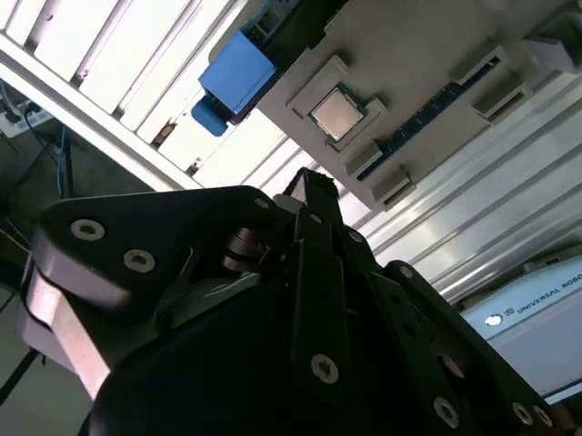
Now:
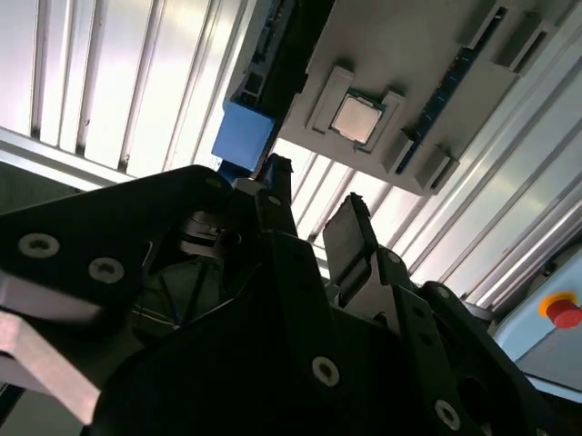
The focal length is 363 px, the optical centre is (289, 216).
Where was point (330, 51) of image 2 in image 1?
[334, 39]
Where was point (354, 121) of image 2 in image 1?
[334, 115]
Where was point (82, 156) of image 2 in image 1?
[31, 53]
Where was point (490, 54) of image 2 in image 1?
[472, 96]
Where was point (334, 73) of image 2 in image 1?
[331, 61]
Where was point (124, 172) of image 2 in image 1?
[76, 87]
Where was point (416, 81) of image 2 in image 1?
[401, 98]
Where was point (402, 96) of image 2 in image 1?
[385, 107]
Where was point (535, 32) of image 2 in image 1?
[514, 90]
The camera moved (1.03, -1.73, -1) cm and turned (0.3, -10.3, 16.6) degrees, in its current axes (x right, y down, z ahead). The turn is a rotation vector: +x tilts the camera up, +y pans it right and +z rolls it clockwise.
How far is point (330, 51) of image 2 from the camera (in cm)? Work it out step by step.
Same point in image 1: (334, 39)
Lens distortion: small
Without the rotation = (334, 39) rotated by (-0.3, 10.3, -16.6) degrees = (347, 22)
Parallax in y = 22 - 51 = -29 px
Pixels from centre = 22 - 216 = -194 px
Depth = (focal length × move down - pixels from centre × move ahead) / parallax = (363 × (-1.73) - (-194) × (-1)) / (-29) = (-627.99 - 194) / (-29) = -821.99 / (-29) = 28.3 cm
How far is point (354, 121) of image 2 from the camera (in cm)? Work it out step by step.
Same point in image 1: (334, 115)
Lens distortion: small
Without the rotation = (334, 115) rotated by (-0.3, 10.3, -16.6) degrees = (369, 95)
Parallax in y = 95 - 121 = -26 px
Pixels from centre = 95 - 216 = -121 px
Depth = (focal length × move down - pixels from centre × move ahead) / parallax = (363 × (-1.73) - (-121) × (-1)) / (-26) = (-627.99 - 121) / (-26) = -748.99 / (-26) = 28.8 cm
